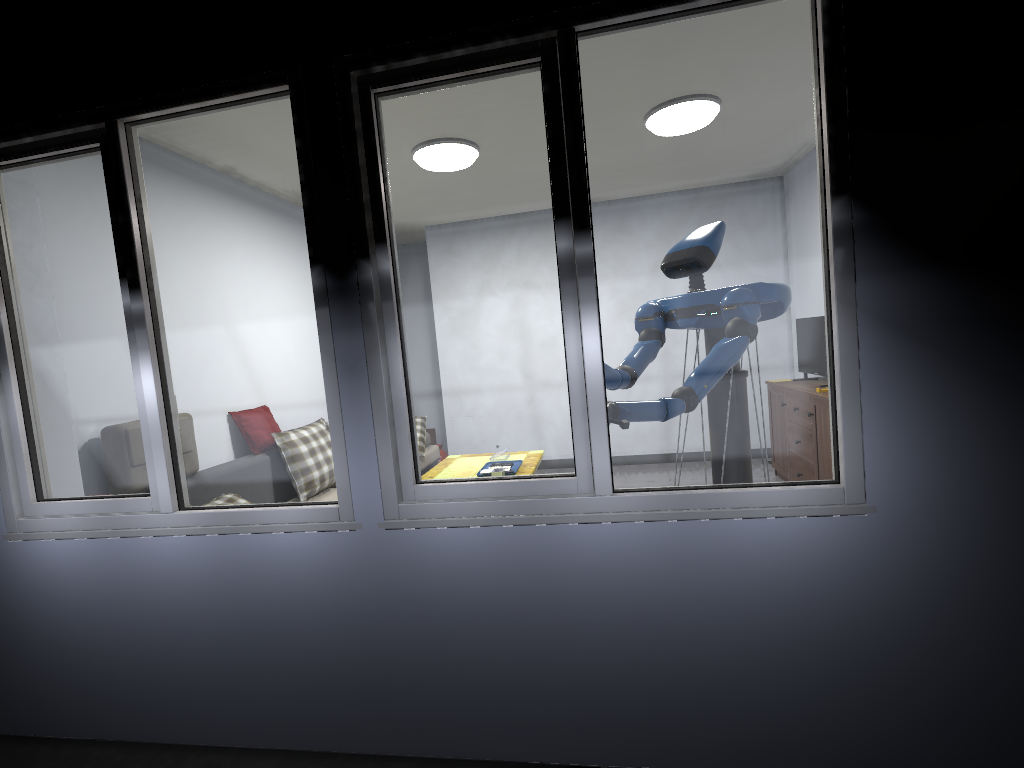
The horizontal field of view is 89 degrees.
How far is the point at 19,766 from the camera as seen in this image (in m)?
1.80

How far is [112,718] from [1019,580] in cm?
287.3

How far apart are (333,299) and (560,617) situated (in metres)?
1.18

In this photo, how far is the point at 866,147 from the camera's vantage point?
1297mm

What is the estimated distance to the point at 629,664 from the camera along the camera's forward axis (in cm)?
151.6

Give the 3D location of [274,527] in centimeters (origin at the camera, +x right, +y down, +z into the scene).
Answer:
(-77.2, 46.6, 168.2)

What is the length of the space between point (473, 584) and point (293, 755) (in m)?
0.89

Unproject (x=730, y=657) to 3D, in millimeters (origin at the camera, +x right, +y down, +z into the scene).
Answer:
(618, 773, 1463)

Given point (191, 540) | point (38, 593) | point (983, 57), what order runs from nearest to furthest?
point (983, 57)
point (191, 540)
point (38, 593)

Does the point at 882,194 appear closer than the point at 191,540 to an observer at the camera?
Yes

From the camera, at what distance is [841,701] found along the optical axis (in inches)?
55.96

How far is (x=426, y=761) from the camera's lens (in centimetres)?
165.2

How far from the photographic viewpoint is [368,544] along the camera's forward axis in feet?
5.34

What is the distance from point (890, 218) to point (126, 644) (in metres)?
2.72

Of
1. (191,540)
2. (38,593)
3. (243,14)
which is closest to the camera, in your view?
(243,14)

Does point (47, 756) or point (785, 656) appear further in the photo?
point (47, 756)

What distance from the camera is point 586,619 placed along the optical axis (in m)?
1.53

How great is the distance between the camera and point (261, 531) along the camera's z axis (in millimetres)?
1692

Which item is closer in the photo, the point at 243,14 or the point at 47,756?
the point at 243,14

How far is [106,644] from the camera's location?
6.038 ft

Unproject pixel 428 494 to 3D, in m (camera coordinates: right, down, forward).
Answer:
(-0.258, 0.342, 1.601)

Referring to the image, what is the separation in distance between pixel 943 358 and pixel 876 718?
0.98 metres

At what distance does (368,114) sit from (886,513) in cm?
181.9
